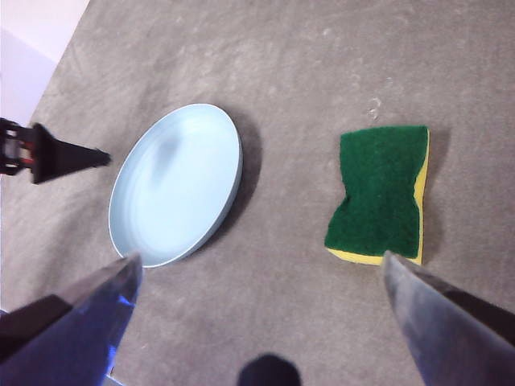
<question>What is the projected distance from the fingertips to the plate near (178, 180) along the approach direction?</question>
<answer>297 mm.</answer>
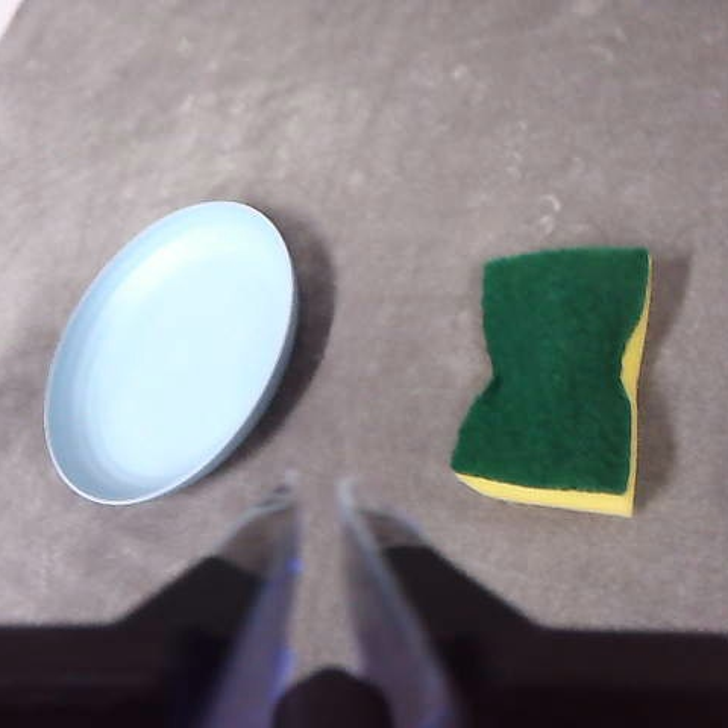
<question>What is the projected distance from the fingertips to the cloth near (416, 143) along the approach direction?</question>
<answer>305 mm.</answer>
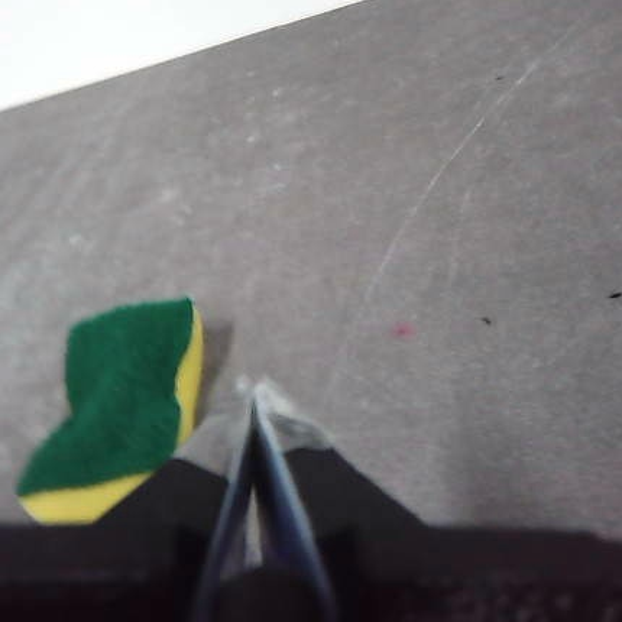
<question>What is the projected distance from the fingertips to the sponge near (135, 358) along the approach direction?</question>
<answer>145 mm.</answer>
